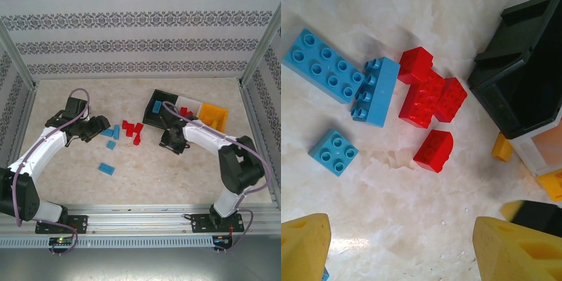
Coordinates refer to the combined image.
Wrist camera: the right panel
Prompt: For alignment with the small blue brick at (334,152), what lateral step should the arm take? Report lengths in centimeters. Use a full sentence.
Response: The lateral move that lines the hand up with the small blue brick at (334,152) is 6.2 cm to the left.

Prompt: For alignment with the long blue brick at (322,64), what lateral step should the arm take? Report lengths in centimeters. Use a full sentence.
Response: The lateral move that lines the hand up with the long blue brick at (322,64) is 6.8 cm to the left.

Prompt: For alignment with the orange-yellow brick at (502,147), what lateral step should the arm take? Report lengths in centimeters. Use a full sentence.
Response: The lateral move that lines the hand up with the orange-yellow brick at (502,147) is 15.9 cm to the right.

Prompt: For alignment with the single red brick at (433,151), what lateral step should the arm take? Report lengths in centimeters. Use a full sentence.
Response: The lateral move that lines the hand up with the single red brick at (433,151) is 3.7 cm to the right.

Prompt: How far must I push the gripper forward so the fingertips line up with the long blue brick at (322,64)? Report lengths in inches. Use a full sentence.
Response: Measured along the approach axis, the fingertips are short of the long blue brick at (322,64) by 5.2 in.

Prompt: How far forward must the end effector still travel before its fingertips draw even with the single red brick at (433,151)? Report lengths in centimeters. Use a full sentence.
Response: Counting only the direction the gripper points, the single red brick at (433,151) is ahead of the jaw tips by 17.1 cm.

